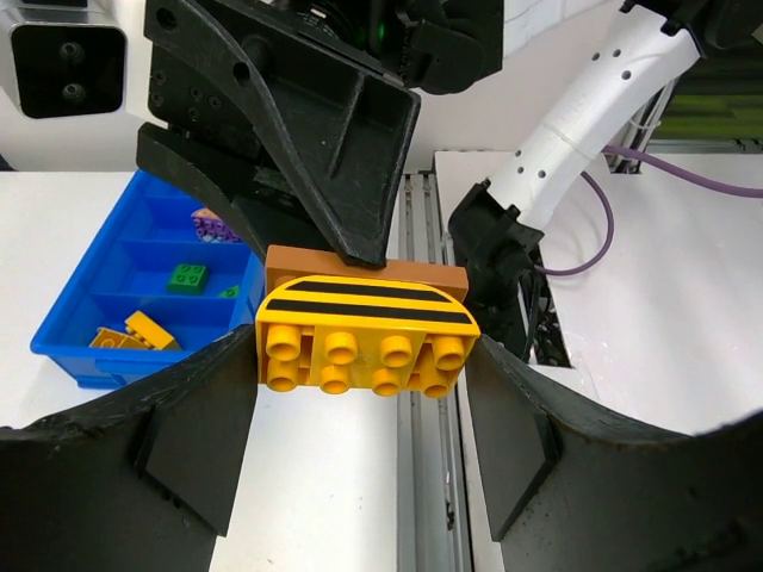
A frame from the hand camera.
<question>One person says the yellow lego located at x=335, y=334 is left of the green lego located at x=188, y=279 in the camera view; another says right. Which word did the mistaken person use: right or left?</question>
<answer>left</answer>
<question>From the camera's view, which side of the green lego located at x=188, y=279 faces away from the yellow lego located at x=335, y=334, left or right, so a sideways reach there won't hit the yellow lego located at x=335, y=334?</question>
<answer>left</answer>
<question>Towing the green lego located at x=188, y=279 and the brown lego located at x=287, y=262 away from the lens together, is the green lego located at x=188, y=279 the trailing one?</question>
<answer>no</answer>
